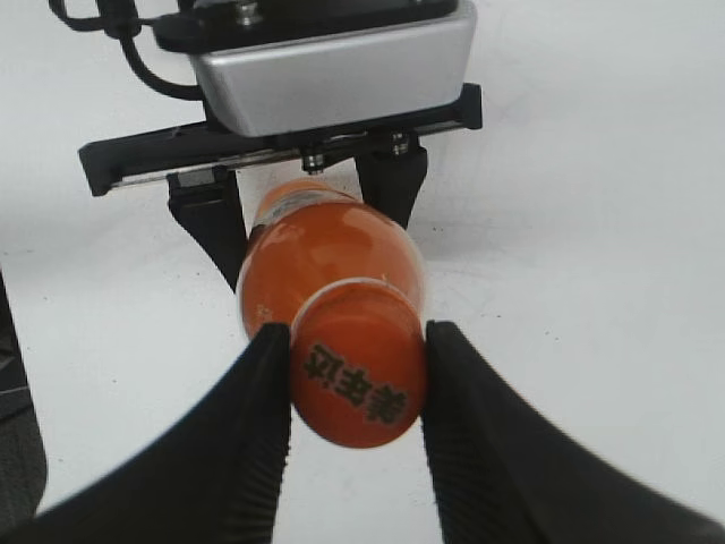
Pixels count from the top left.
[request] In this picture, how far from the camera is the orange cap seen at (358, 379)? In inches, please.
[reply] 4.2 inches.
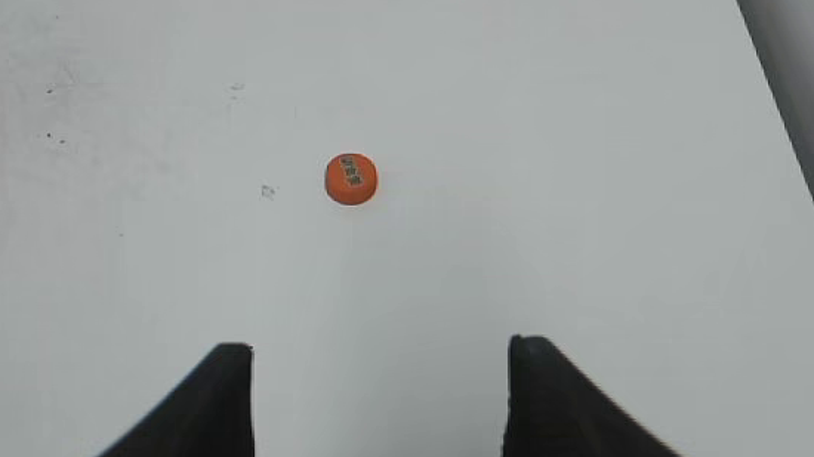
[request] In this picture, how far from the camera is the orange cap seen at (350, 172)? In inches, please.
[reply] 15.8 inches.
